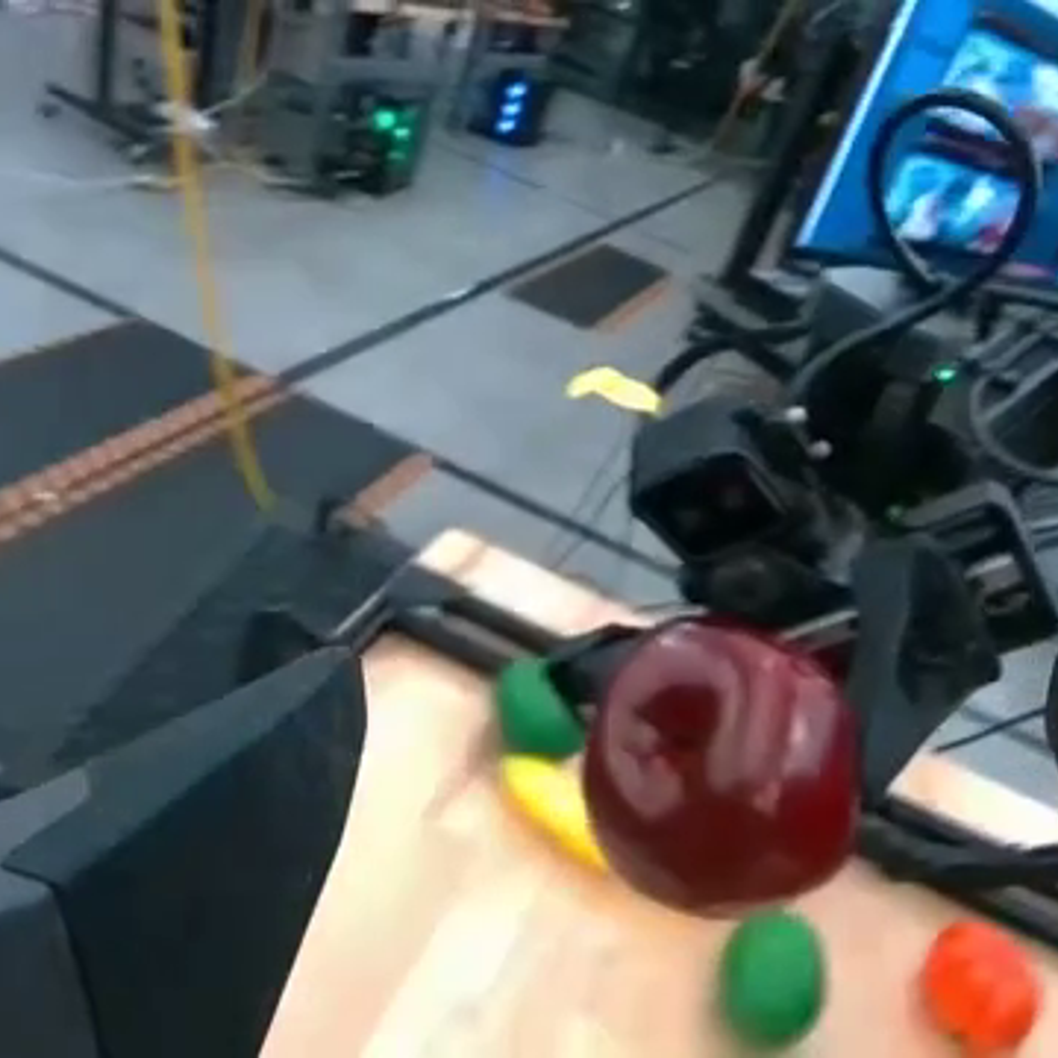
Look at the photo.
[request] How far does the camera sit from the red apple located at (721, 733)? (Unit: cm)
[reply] 23.3 centimeters
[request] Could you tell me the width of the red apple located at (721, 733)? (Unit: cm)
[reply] 7.0 centimeters
